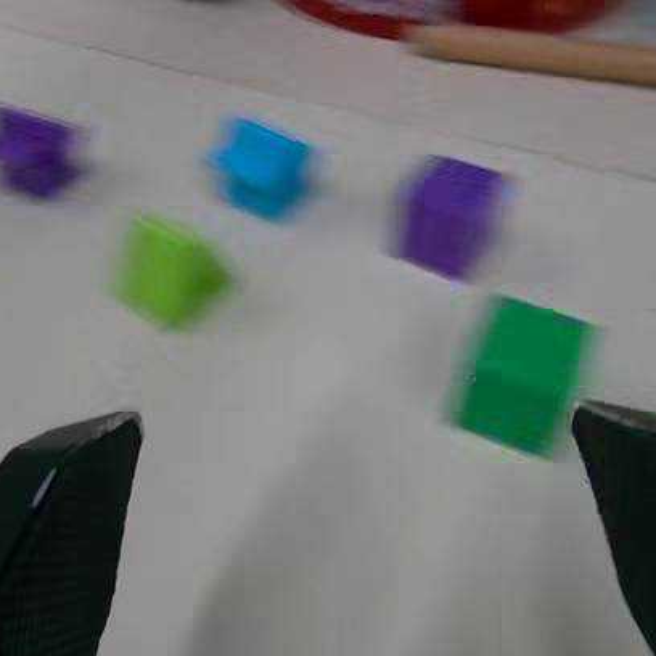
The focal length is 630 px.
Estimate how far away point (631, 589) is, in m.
0.085
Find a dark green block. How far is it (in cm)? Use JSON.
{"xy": [521, 372], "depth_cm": 16.4}
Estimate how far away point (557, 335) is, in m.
0.172
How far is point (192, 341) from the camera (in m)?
0.212
